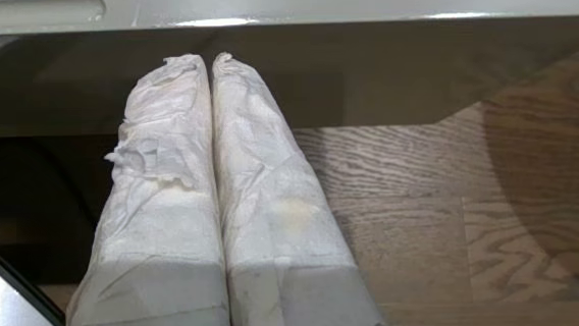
The camera is separated from point (398,184) by 86.0 cm.
Of point (548,163) and point (551,17), the lower depth value goes to point (551,17).
Relative to the camera, point (538,275) sits at a depth of 86.8 cm.
The camera's distance to point (64,257) is greater than its distance to point (155,23) by 54.3 cm.
Point (414,234) sits 85.1 cm from the camera.
